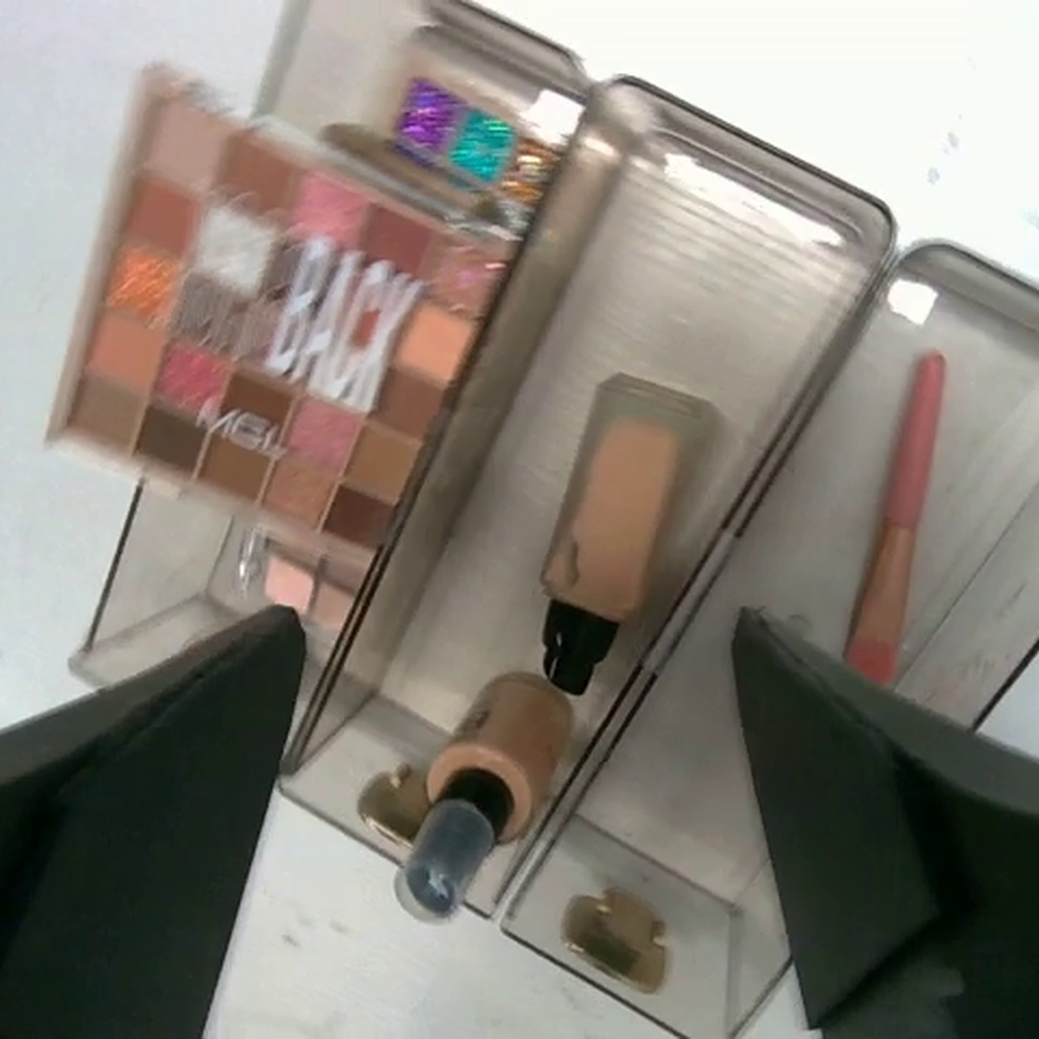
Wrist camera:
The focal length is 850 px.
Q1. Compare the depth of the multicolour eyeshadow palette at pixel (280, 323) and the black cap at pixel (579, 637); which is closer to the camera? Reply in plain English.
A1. The multicolour eyeshadow palette is nearer the lens.

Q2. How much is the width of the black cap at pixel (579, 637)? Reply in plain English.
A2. 2.0 centimeters

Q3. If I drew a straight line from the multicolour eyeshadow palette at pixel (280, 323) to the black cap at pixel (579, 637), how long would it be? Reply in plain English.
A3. Close to 13.0 centimeters.

